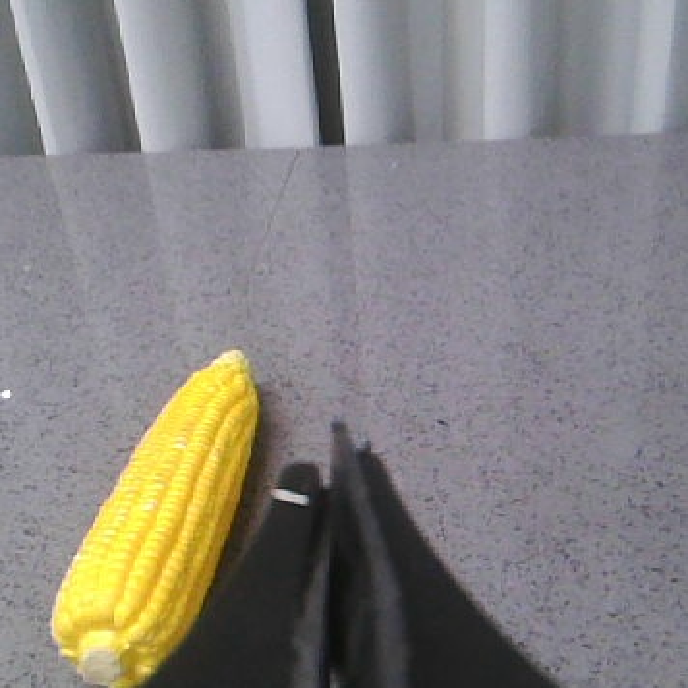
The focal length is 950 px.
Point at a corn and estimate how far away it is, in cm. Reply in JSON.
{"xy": [138, 578], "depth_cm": 32.6}
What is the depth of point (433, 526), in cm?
40.0
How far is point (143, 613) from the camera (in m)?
0.32
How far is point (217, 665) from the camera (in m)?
0.07
